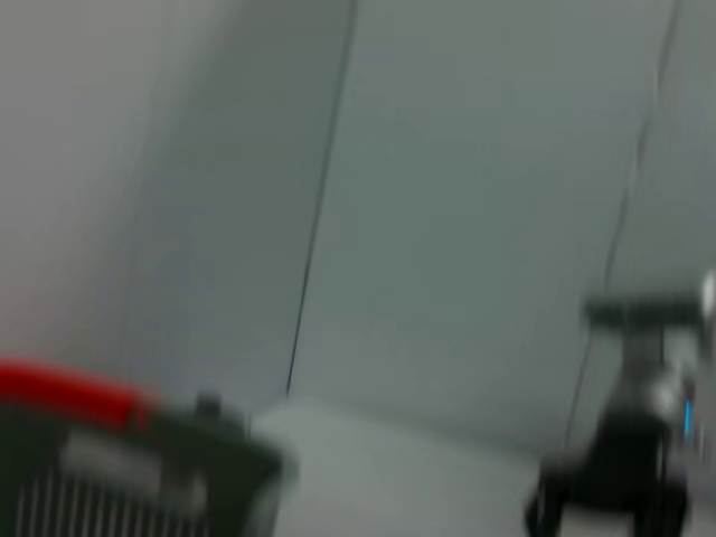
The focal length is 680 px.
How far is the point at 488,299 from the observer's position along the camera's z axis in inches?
36.49

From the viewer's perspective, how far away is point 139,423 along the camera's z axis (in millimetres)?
466

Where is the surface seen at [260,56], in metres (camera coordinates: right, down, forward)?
(-0.097, -0.231, 0.728)

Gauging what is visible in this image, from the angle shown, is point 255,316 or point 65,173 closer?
point 65,173

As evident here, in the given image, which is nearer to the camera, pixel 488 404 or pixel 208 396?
pixel 208 396

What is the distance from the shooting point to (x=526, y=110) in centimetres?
90.6

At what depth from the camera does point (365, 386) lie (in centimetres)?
98.2

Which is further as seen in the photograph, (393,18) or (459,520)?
(393,18)

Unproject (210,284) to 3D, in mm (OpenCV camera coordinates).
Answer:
(-152, 12, 738)

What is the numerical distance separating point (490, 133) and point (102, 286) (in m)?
0.56

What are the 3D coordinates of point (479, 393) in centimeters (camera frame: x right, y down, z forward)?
(17.6, 16.5, 93.6)

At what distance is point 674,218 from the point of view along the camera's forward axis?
0.86 metres

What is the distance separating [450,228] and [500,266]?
0.09 metres

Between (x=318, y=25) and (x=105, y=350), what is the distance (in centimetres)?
47.6

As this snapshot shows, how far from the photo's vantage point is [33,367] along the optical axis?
1.660 ft

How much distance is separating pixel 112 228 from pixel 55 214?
6.6cm

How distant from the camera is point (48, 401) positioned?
18.77 inches

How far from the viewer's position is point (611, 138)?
0.88 meters

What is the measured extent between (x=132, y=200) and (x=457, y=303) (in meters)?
0.49

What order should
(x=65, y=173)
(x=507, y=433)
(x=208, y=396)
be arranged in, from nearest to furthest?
(x=65, y=173) < (x=208, y=396) < (x=507, y=433)

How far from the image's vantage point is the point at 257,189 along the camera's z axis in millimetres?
789

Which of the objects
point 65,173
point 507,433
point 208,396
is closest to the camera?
point 65,173

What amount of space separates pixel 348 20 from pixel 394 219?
0.28 metres
